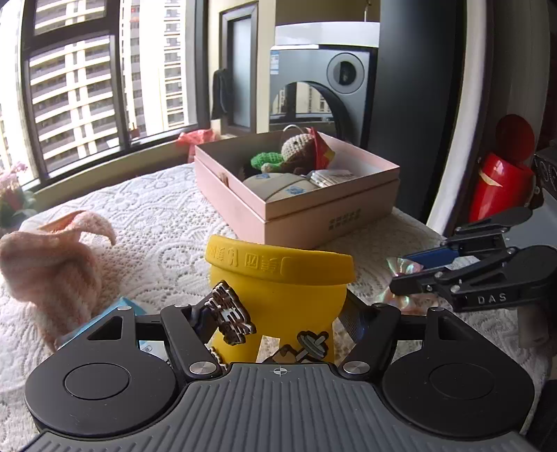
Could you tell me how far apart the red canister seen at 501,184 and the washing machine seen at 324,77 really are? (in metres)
0.864
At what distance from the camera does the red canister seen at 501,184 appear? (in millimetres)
641
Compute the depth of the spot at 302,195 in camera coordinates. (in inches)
8.9
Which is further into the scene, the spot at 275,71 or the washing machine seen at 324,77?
spot at 275,71
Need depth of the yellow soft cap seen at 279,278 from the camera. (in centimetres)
9.3
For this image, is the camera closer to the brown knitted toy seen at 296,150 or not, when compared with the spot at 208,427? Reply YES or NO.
NO
